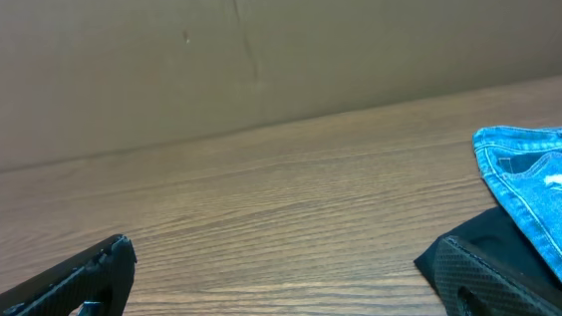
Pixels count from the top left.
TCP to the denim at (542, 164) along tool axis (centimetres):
21.7
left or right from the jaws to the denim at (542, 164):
right
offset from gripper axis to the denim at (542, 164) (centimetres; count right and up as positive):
(26.4, -9.3)
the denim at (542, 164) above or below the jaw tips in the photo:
above
